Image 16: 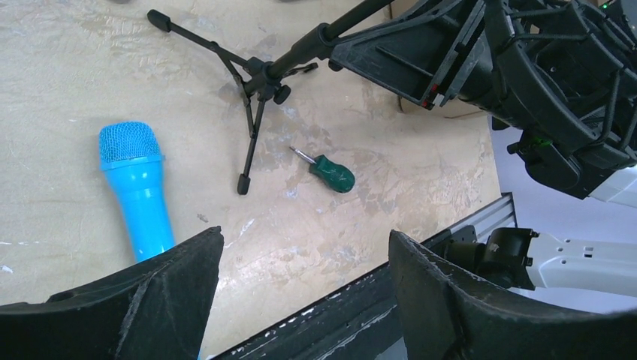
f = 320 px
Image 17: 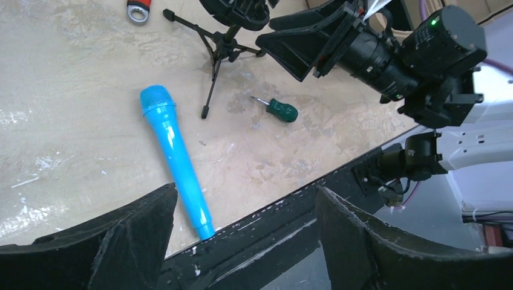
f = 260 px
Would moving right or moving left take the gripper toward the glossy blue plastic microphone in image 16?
left
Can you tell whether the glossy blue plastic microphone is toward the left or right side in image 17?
left
